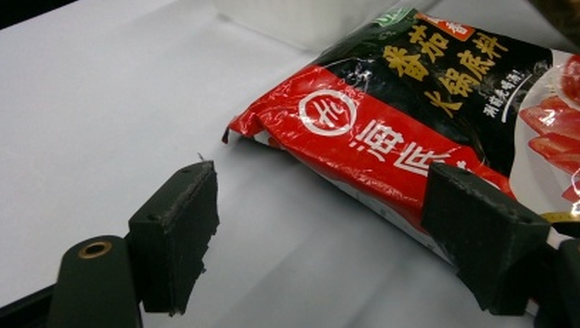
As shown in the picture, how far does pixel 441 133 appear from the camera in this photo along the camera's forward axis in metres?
0.133

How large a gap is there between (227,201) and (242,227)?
0.055 ft

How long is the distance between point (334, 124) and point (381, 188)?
0.124 ft

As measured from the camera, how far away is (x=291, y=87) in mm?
152

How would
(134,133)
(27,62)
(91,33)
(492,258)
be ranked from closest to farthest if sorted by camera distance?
(492,258)
(134,133)
(27,62)
(91,33)

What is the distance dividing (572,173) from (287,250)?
116mm

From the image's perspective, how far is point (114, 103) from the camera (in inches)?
8.29

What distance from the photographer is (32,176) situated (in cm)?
17.6

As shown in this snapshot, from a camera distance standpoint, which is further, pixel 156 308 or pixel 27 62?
pixel 27 62

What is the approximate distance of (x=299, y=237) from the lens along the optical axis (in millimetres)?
139

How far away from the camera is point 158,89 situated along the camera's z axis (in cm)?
21.7

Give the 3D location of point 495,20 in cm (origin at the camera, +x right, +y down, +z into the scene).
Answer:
(16.1, -11.3, 23.8)

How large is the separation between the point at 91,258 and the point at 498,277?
0.282 feet

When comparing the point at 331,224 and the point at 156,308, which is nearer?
the point at 156,308

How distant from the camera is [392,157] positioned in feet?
0.420

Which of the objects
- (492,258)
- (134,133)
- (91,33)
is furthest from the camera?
(91,33)

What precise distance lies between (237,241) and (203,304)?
0.029 meters

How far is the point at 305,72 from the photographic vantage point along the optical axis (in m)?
0.157

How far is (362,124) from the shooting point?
5.51 inches

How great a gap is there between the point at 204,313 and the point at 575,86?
0.645 feet

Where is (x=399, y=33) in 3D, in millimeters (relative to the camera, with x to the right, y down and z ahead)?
(60, -71, 167)

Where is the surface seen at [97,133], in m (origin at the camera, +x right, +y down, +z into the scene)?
(-0.120, -0.019, 0.194)

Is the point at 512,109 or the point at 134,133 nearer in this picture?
the point at 512,109
